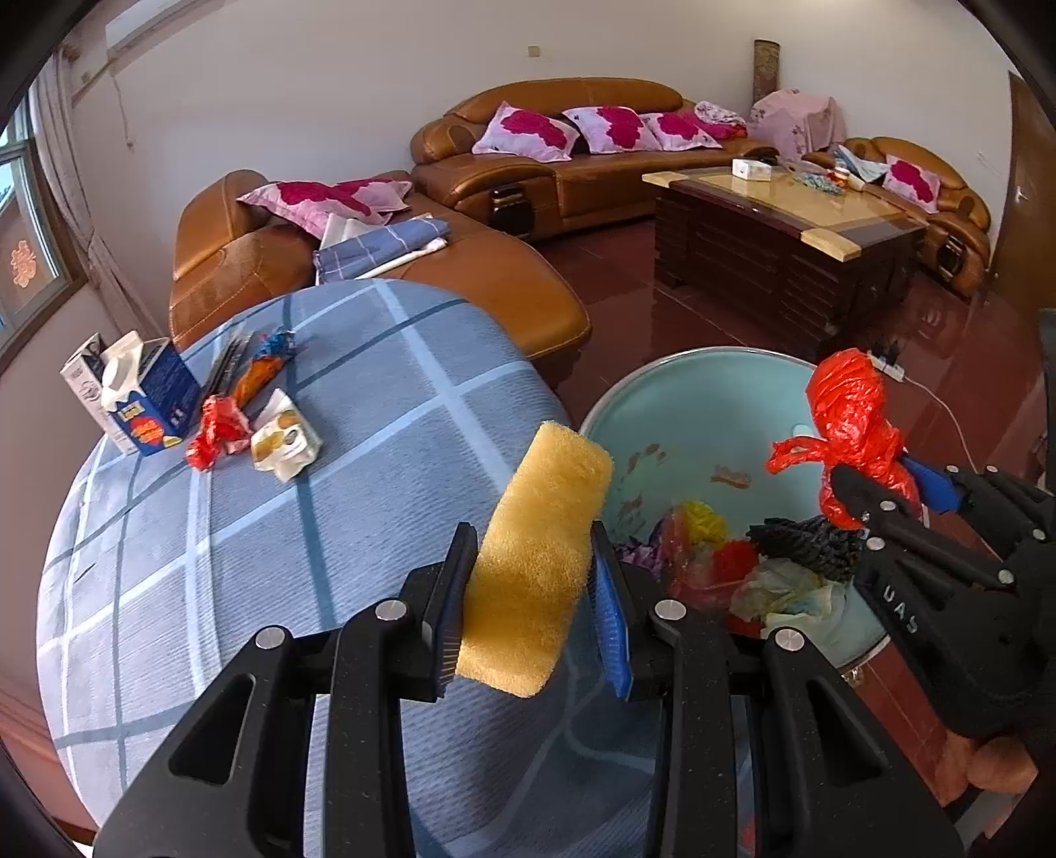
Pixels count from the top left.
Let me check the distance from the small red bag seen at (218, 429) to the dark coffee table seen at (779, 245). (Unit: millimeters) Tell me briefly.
Straight line: 1254mm.

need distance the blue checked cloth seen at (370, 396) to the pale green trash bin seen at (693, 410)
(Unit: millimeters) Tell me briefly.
Approximately 228mm.

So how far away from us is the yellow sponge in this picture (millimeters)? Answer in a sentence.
The camera is 98mm from the yellow sponge.

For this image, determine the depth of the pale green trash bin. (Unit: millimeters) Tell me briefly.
Estimated at 284mm.

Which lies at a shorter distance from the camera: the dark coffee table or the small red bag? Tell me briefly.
Closer: the small red bag

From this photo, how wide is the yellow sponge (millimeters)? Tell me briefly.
Maybe 29mm.

